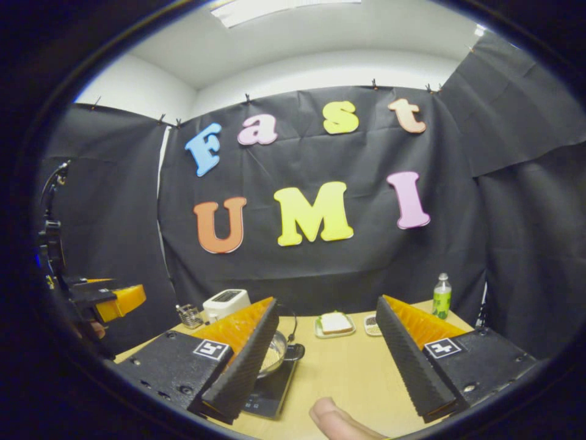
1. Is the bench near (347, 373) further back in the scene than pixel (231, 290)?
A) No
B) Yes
A) No
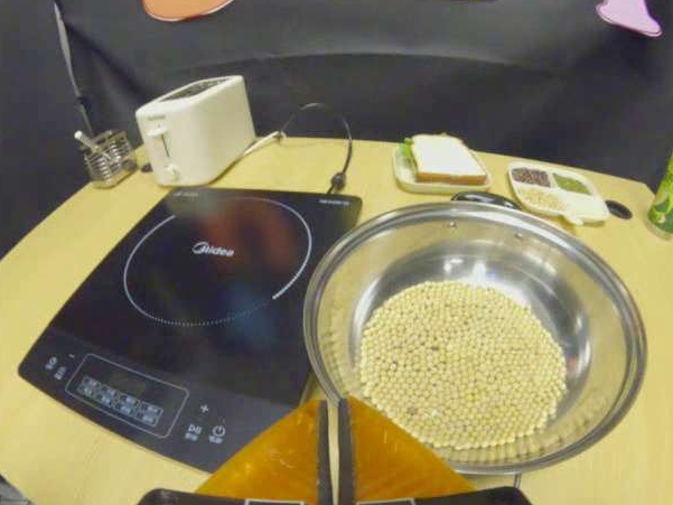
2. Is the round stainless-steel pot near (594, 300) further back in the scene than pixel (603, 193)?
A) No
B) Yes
A) No
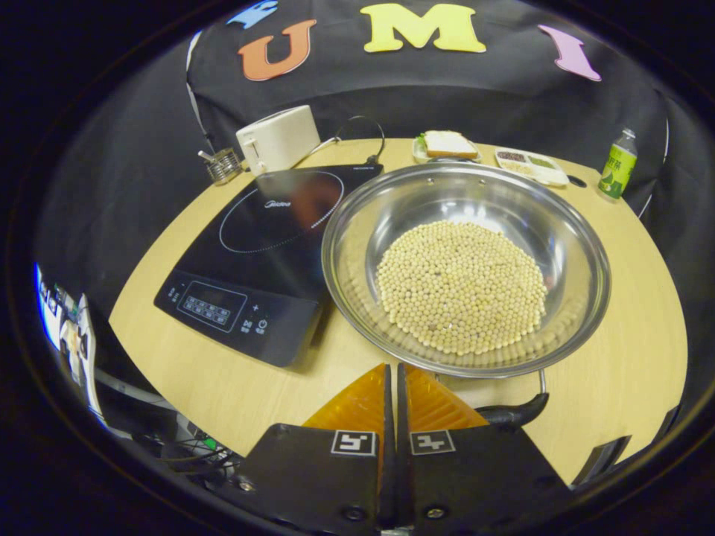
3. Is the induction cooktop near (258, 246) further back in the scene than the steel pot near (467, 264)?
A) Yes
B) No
A) Yes
